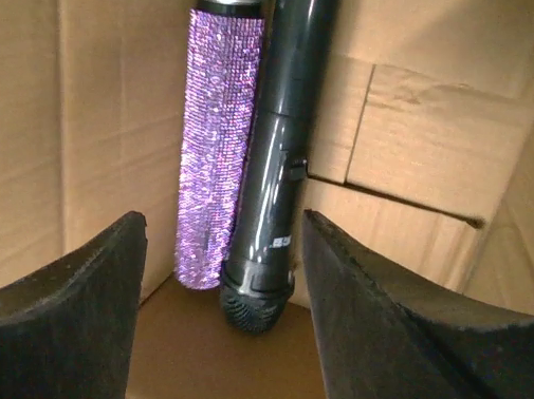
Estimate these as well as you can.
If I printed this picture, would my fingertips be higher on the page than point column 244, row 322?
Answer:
Yep.
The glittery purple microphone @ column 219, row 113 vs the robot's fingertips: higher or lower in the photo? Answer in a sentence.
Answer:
The glittery purple microphone @ column 219, row 113 is higher in the photo.
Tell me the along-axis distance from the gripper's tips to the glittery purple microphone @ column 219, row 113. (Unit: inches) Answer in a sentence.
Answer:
Measured along the approach axis, the fingertips are short of the glittery purple microphone @ column 219, row 113 by 4.2 inches.
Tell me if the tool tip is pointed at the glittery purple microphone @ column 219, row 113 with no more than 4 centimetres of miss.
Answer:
nope
